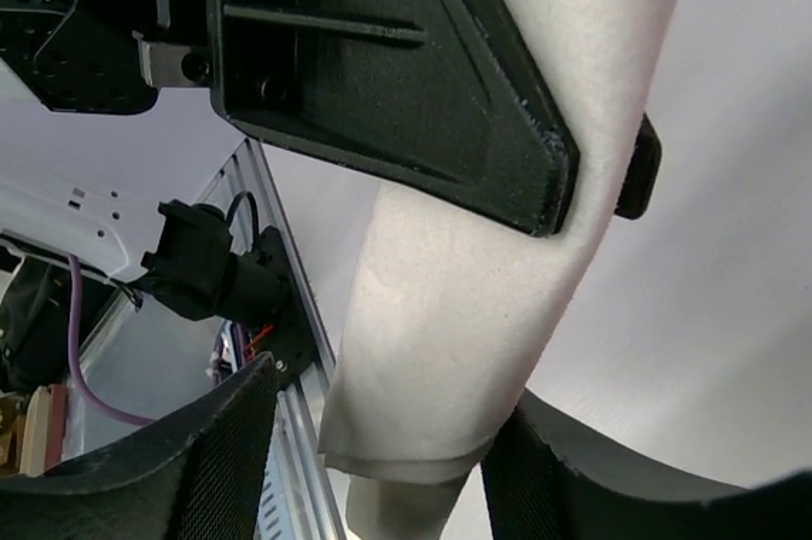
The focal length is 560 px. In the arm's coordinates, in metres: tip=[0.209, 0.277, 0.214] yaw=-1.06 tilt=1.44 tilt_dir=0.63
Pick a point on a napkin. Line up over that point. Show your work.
Napkin: pixel (474, 287)
Where the gripper would land: (639, 485)
Gap right in the image ≈ 0.052 m (measured in the arm's xy plane; from this camera angle, the point appears left of the landing spot)
Gap up in the image ≈ -0.011 m (measured in the arm's xy plane; from this camera angle, the point appears above the landing spot)
Image right, in the arm's axes = (cos(yaw), sin(yaw)) = (cos(-1.06), sin(-1.06)) = (0.489, -0.872)
Image up, in the arm's axes = (-sin(yaw), cos(yaw)) = (0.872, 0.489)
Move = gap right · image right + gap up · image up = 0.052 · (0.489, -0.872) + (-0.011) · (0.872, 0.489) = (0.016, -0.051) m
Target = tip + move = (0.209, 0.277) + (0.016, -0.051) = (0.225, 0.226) m
Length of the move = √(0.016² + (-0.051)²) = 0.053 m
Lined up to begin with (within 0.02 m)? 0.053 ≥ 0.02, so no
